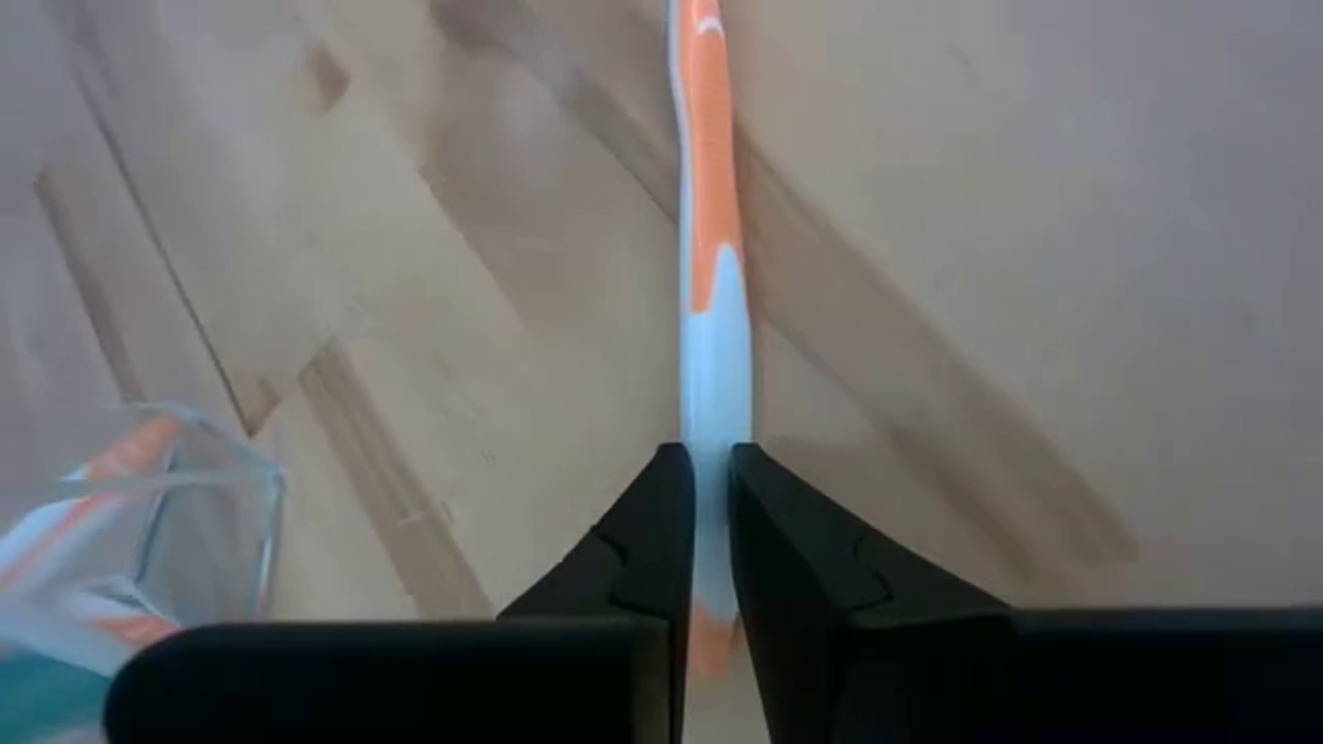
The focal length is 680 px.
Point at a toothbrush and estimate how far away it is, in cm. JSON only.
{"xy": [714, 302], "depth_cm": 11.0}
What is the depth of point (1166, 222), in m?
0.086
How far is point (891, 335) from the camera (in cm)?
10.1
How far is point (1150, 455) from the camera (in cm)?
8.7
